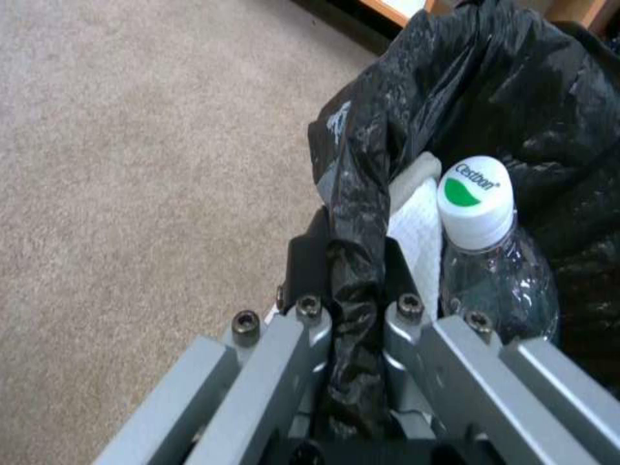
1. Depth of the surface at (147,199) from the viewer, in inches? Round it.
approximately 18in
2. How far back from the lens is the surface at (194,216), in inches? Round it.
approximately 19in
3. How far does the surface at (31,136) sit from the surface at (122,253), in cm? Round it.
approximately 21cm
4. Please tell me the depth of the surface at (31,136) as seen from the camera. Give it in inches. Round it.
approximately 18in
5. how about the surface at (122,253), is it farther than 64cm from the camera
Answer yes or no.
no
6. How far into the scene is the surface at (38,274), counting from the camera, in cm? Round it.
approximately 36cm
